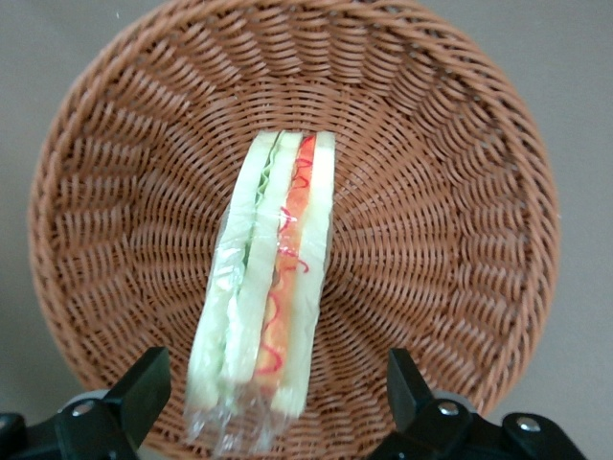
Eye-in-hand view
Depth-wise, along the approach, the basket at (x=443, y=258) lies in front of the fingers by 8.8 cm.
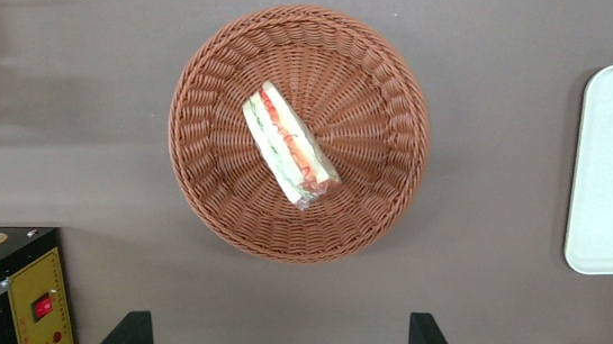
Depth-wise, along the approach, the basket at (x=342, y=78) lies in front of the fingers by 37.3 cm.
